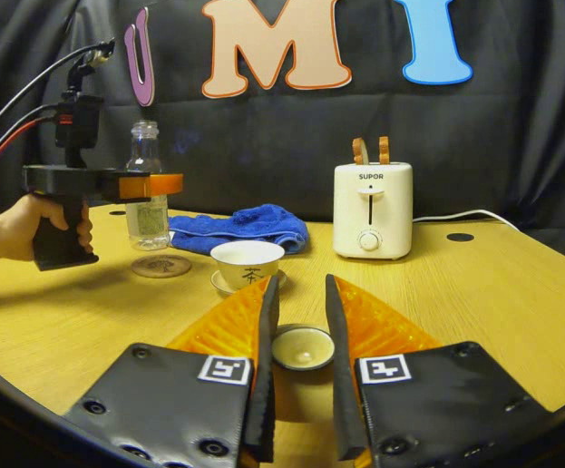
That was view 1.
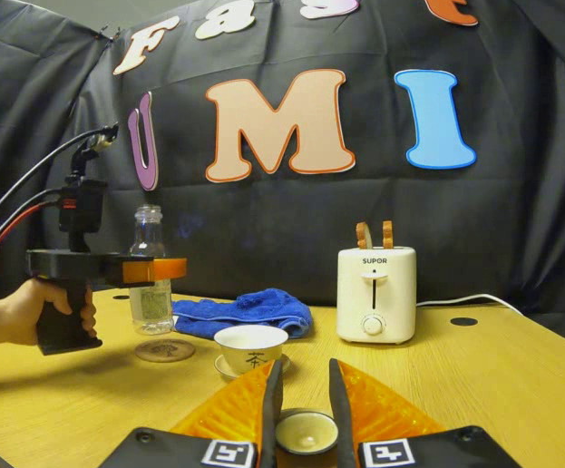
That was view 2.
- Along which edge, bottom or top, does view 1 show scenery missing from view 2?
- bottom
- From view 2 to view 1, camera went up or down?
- down
